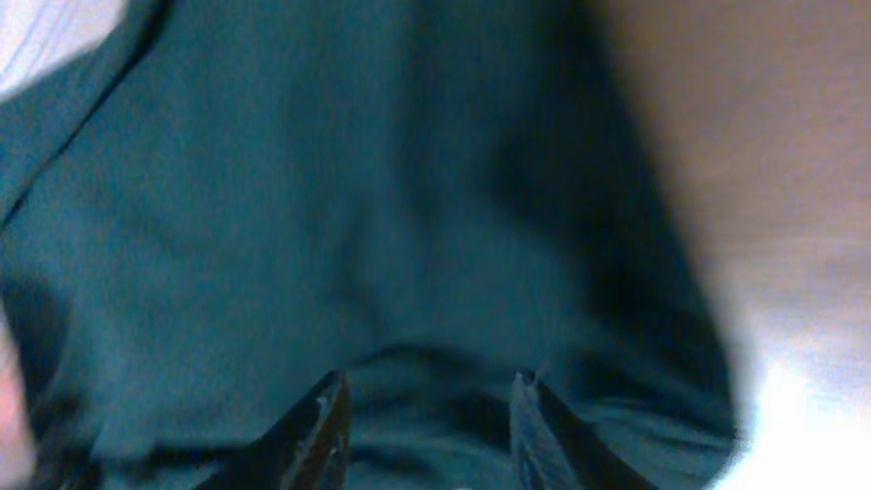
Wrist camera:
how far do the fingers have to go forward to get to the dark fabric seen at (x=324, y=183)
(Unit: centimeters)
11.7 cm

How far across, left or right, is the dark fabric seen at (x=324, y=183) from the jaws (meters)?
0.048 m left

